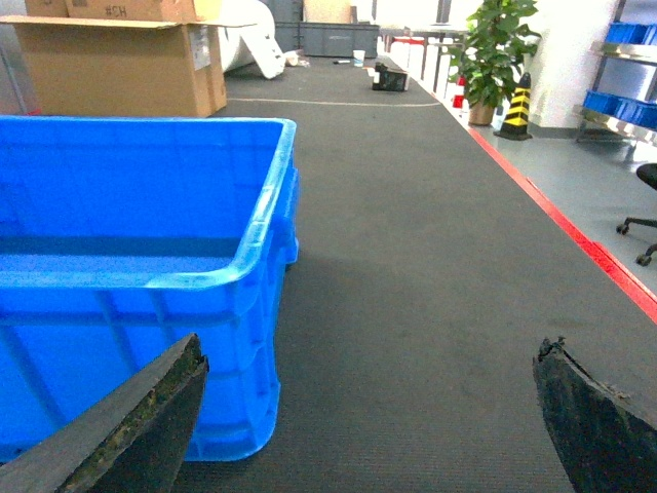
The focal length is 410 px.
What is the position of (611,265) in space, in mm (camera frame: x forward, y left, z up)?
(558, -374, -15)

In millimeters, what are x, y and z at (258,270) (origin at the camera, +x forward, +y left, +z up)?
(250, 48, -10)

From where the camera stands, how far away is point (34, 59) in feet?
3.51

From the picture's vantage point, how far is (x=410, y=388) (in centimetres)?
36.6

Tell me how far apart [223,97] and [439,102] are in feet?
2.50

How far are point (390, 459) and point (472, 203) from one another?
52.6cm

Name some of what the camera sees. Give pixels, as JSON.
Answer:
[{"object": "brown cardboard carton", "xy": [113, 62]}]

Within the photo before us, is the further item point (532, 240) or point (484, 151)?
point (484, 151)

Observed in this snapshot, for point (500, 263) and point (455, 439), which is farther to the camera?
point (500, 263)

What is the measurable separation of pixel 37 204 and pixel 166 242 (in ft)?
0.55

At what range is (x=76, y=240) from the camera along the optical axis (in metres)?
0.54

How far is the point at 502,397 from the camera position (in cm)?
35.9

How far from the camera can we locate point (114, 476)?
0.219ft

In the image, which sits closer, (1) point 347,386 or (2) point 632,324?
(1) point 347,386

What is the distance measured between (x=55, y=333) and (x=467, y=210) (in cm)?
62.4

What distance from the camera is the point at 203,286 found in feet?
0.68

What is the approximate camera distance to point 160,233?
1.796ft

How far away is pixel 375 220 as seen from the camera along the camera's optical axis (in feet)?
2.17
